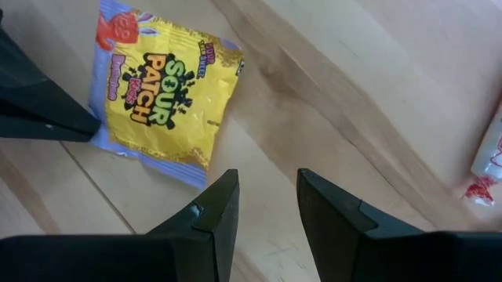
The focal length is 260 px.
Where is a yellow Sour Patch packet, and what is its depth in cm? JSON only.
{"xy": [173, 66], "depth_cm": 13.4}
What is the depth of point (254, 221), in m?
0.137
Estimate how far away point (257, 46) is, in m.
0.138
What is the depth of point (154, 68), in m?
0.135
